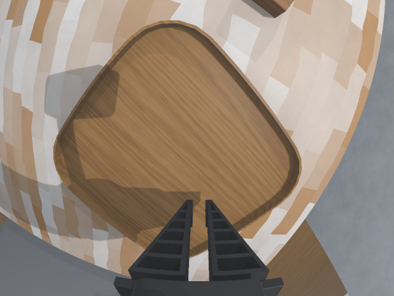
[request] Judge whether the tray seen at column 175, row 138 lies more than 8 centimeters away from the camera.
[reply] Yep
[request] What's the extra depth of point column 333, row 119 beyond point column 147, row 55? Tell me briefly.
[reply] Roughly 2.0 centimeters.
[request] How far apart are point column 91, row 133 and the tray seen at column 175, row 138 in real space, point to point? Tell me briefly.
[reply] Best guess: 7.6 centimeters.
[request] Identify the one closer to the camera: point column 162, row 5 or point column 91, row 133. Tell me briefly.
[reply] Closer: point column 162, row 5
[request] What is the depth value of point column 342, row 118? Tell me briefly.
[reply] Estimated at 14.7 centimeters.
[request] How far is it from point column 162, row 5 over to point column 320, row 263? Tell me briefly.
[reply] roughly 266.3 centimeters
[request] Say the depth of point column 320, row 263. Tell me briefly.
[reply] Roughly 167.2 centimeters.
